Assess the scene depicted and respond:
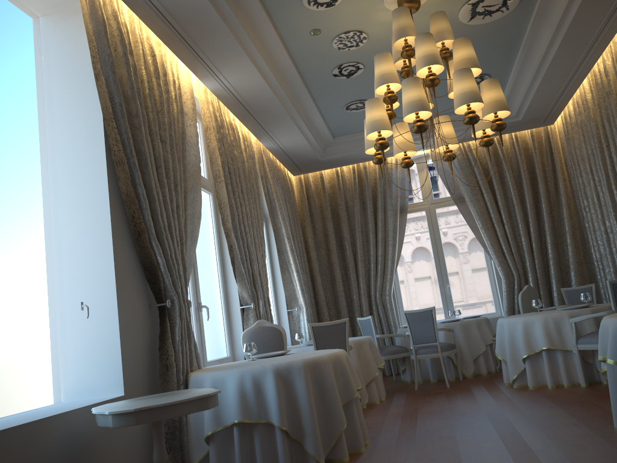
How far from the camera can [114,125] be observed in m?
4.33

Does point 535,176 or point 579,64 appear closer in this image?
point 579,64

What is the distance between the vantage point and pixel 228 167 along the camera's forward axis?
696 centimetres

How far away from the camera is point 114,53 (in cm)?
465

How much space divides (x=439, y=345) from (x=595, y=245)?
357cm

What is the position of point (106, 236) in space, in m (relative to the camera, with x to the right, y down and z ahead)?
(-1.60, 0.04, 4.24)

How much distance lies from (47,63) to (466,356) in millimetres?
6597

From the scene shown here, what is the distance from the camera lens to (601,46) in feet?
22.5

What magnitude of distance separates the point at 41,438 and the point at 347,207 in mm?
8011

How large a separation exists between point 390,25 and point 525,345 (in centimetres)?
406

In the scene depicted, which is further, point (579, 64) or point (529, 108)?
point (529, 108)

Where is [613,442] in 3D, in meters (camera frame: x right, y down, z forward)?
(2.11, 1.46, 3.70)

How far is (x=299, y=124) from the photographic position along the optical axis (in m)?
8.17

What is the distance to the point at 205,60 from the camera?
19.1ft

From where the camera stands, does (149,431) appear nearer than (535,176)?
Yes

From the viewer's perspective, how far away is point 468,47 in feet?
16.7

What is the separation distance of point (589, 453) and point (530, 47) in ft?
17.6

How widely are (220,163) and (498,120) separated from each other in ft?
10.6

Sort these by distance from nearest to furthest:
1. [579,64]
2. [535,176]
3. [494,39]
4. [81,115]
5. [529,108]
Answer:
1. [81,115]
2. [494,39]
3. [579,64]
4. [529,108]
5. [535,176]

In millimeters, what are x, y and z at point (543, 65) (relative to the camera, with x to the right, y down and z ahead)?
(3215, -2274, 7320)

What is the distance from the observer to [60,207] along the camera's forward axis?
437 centimetres

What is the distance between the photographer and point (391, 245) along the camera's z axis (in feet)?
32.7

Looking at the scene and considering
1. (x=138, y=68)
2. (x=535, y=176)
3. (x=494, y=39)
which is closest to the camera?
(x=138, y=68)
